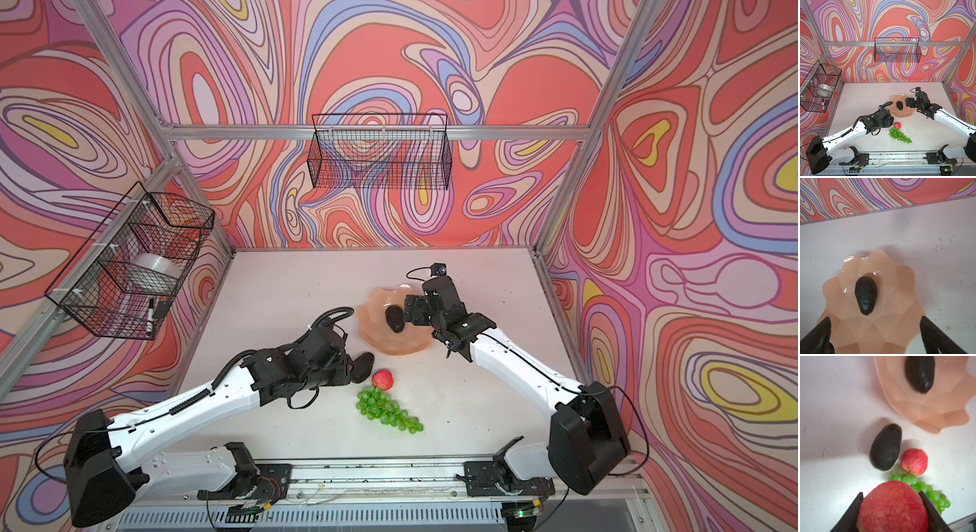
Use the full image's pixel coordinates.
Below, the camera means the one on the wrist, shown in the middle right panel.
- From where this photo was taken, how far away is the peach-pink fruit bowl at [890, 330]?
- around 22.6 centimeters
- the move, not forward, that aims the claw at the peach-pink fruit bowl at [890, 330]?
- 4.0 centimeters to the right and 13.9 centimeters down
